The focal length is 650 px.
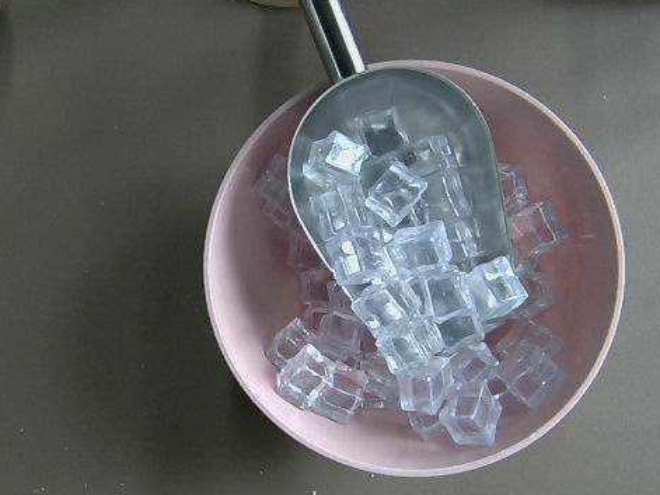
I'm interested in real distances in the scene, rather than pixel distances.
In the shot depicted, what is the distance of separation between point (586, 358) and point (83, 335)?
0.295m

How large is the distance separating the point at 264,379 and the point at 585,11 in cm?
30.7

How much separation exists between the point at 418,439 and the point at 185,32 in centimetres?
29.5

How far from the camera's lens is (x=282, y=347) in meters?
0.351

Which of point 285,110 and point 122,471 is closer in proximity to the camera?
point 285,110

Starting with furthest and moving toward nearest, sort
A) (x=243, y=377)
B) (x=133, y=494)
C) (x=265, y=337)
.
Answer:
(x=133, y=494), (x=265, y=337), (x=243, y=377)

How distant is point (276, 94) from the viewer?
1.388ft

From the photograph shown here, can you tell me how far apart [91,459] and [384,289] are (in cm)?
22.4

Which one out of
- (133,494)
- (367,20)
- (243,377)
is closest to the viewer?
(243,377)

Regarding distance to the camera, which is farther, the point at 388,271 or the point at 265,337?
the point at 265,337

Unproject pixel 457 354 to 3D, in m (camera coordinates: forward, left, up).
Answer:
(0.320, -0.063, -0.053)

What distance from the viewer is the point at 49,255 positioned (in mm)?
414

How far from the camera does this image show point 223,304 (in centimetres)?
32.0

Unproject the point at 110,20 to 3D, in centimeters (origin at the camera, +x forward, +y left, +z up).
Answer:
(43.3, 14.6, 15.1)

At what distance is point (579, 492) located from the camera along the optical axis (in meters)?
0.386

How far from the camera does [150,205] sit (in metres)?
0.416

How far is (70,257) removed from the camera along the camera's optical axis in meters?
0.413

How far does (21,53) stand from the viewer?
0.432m

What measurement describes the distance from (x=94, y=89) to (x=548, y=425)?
1.121 feet

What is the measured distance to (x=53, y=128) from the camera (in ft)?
1.394

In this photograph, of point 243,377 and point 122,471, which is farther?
point 122,471

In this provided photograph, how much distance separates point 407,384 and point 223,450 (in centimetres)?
13.9

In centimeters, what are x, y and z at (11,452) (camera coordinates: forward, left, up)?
(39.8, 20.2, -13.0)
